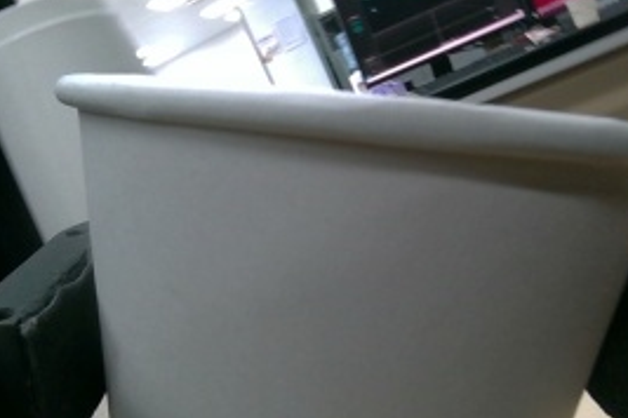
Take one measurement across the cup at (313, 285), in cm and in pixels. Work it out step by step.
Physical span ≈ 6.6 cm
Edge pixels: (97, 285), (622, 285)
Apparent span = 622 − 97 = 525 px
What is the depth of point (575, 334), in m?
0.061
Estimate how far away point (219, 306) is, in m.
0.056
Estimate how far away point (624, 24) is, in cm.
106.9
